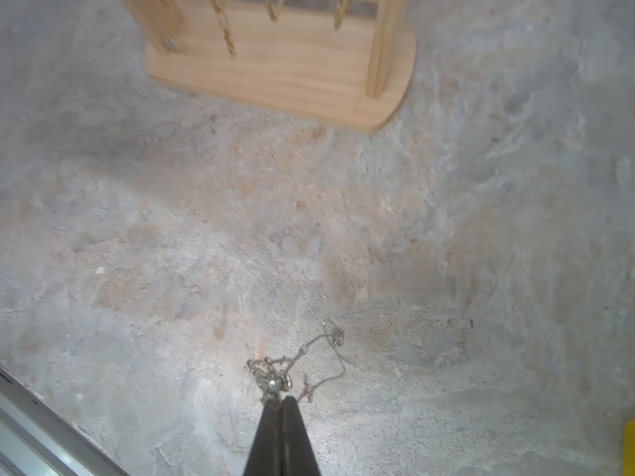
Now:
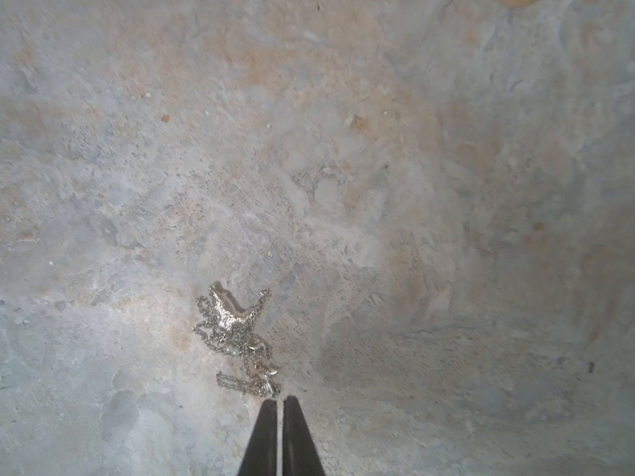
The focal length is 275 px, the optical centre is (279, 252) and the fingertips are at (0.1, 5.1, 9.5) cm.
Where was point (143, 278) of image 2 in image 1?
[198, 302]
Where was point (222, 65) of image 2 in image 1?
[230, 191]
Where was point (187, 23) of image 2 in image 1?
[213, 176]
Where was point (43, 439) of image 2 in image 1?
[150, 401]
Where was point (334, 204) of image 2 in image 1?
[292, 248]
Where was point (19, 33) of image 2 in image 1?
[142, 197]
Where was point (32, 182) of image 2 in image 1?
[146, 262]
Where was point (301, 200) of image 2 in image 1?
[275, 249]
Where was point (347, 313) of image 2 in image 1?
[308, 308]
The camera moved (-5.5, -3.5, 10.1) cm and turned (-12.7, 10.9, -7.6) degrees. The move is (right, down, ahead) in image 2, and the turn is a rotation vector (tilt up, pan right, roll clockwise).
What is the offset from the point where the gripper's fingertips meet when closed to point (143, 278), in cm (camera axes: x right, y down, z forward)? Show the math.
Same point in image 1: (198, 302)
Lens distortion: small, but non-square pixels can throw off triangulation
Estimated depth ≈ 13.1 cm
Right of the camera ≈ -6.4 cm
Down from the camera ≈ 1.1 cm
From the fingertips = (right, down, depth) - fingertips = (-6.4, 1.1, 13.1) - (0.1, 5.1, 9.5) = (-6.5, -4.0, 3.6) cm
Between the fingers? no
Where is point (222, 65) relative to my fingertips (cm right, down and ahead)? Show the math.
Same point in image 1: (230, 191)
Lens distortion: small
Without the rotation = (230, 191) rotated by (12.7, -10.9, 7.6) degrees = (181, 106)
Parallax in x = 181 - 222 = -41 px
Pixels from centre = 181 - 279 = -98 px
Depth = (focal length · move right - pixels from centre · move ahead) / parallax = (275 · (-5.5) - (-98) · 10.1) / (-41) = (-1512.5 - (-989.8)) / (-41) = -522.7 / (-41) = 12.7 cm
Right of the camera ≈ -2.6 cm
Down from the camera ≈ -8.1 cm
From the fingertips = (right, down, depth) - fingertips = (-2.6, -8.1, 12.7) - (0.1, 5.1, 9.5) = (-2.7, -13.2, 3.2) cm
Between the fingers? no
